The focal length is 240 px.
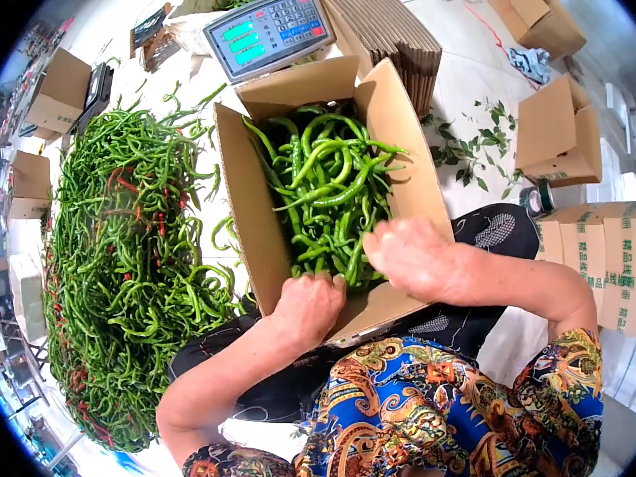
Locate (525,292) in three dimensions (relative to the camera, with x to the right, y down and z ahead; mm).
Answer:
(212, 55, 178)

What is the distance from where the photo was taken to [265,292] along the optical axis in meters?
0.29

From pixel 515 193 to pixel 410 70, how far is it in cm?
62.2

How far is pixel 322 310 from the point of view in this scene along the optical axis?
10.69 inches

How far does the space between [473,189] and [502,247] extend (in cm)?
48.4

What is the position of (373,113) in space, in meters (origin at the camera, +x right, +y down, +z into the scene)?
(0.085, -0.198, 0.341)

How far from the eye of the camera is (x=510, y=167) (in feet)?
2.12

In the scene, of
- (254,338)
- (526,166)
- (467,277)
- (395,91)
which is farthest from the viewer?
(526,166)

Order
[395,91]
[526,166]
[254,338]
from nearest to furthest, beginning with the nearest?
[254,338] → [395,91] → [526,166]

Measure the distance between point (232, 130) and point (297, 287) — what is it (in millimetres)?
230

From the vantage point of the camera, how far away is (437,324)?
37.9cm

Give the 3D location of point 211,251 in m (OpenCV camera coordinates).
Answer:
(-0.335, 0.040, 0.715)

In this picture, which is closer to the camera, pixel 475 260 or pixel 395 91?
pixel 475 260

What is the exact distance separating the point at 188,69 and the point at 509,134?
1231 millimetres

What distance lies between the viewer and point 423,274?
0.21 meters

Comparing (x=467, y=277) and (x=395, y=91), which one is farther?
(x=395, y=91)

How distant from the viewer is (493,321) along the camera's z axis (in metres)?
0.35

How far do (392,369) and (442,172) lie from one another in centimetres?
60.3

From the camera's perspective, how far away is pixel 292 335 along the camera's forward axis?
25.4 cm

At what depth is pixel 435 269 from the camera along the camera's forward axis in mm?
210

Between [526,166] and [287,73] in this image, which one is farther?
[526,166]

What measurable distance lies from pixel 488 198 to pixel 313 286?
713 millimetres

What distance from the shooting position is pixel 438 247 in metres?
0.22
